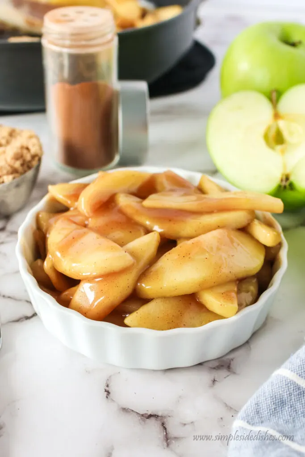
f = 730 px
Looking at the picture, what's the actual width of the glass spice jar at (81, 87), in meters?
Close to 0.04 meters.
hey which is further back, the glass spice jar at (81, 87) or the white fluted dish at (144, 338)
I'd go with the glass spice jar.
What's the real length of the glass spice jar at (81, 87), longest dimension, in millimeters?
Maybe 106 millimeters.
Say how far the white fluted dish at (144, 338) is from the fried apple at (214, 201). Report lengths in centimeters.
I get 8 centimeters.
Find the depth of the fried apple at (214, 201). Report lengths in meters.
It's 0.37 meters away.
